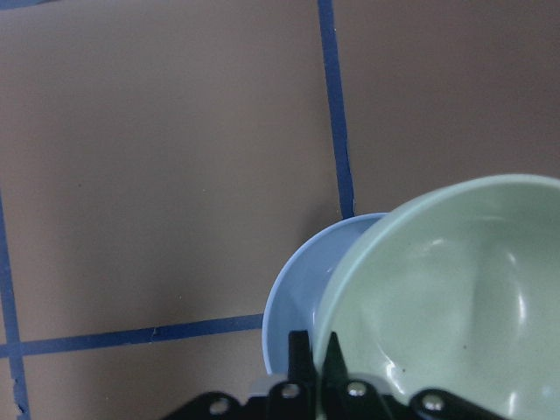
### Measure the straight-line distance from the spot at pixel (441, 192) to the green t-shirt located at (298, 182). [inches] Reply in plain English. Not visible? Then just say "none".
none

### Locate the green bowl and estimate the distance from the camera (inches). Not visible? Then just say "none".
(447, 297), 7.3 inches

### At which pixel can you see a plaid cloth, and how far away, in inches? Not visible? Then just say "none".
none

